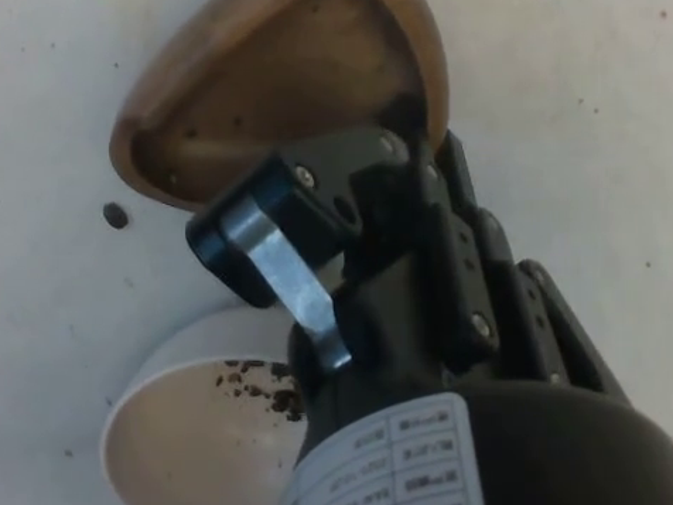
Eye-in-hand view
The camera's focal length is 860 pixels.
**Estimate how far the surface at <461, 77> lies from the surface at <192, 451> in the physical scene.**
0.193 m

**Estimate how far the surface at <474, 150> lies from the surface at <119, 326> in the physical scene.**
0.161 m

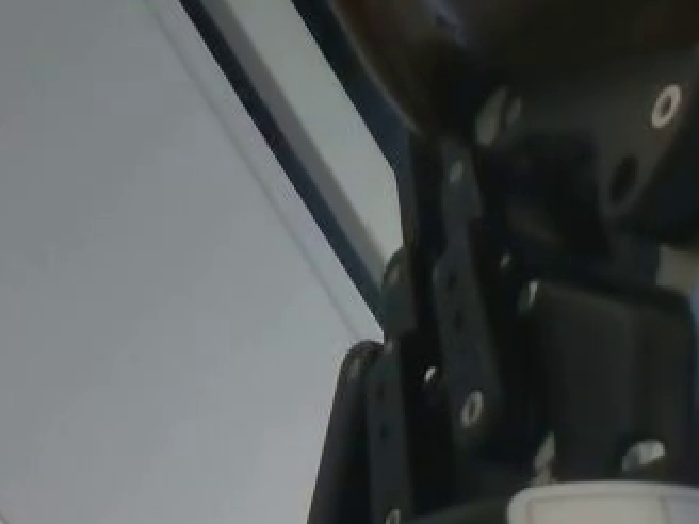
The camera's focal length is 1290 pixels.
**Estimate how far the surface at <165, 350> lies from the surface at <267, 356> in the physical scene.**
0.094 m

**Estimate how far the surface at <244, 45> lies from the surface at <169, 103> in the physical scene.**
0.113 m

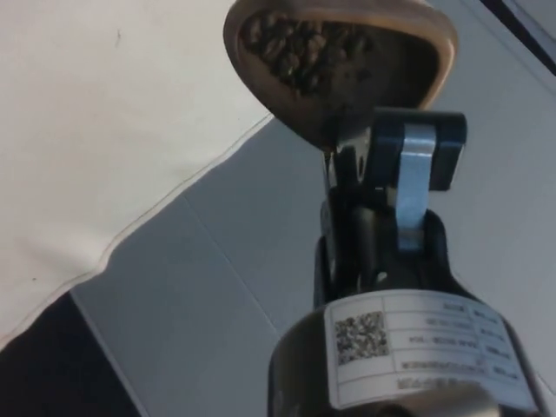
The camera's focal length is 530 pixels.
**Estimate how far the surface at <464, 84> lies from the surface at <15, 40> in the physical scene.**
0.949 m

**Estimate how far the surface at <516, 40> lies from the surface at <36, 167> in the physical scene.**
0.960 m

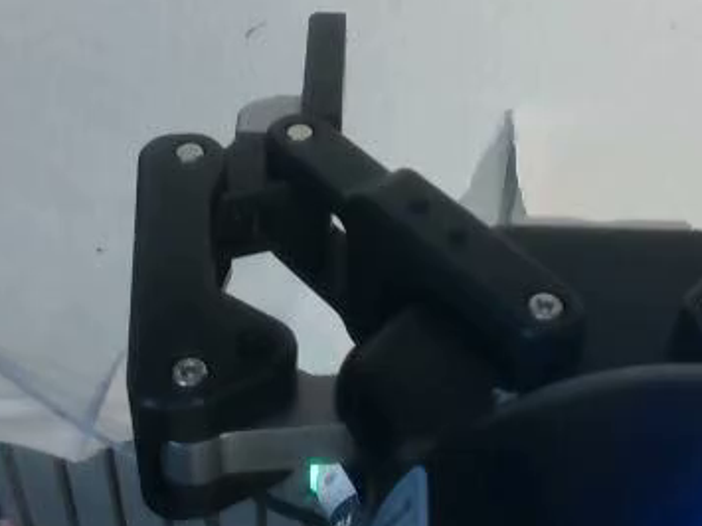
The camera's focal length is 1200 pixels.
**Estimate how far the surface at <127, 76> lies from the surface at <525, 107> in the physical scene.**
0.230 m

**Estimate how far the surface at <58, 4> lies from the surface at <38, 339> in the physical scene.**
0.310 m

